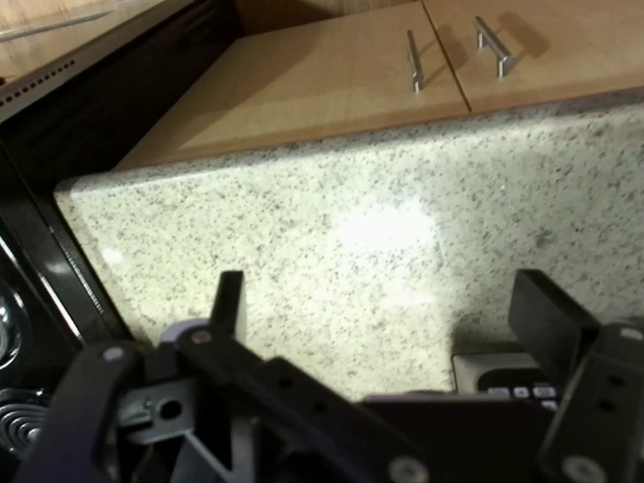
**Question:** In terms of distance from the camera, does the point at <639, 26> exceed the point at <406, 245>? (Y/N)
**Answer:** Y

**Question:** Could you estimate how far the speckled counter seen at <294, 235> is from the camera, in m? Leave out the unit.
**Answer:** 0.459

